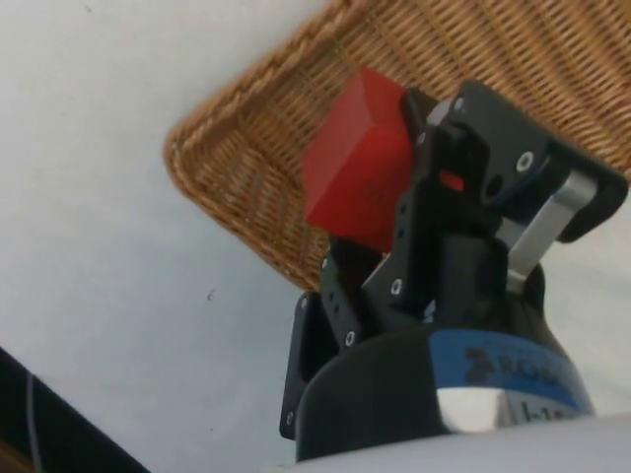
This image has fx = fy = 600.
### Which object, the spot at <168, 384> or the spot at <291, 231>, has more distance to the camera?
Of the spot at <168, 384> and the spot at <291, 231>, the more remote from the camera is the spot at <168, 384>.

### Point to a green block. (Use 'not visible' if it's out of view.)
not visible

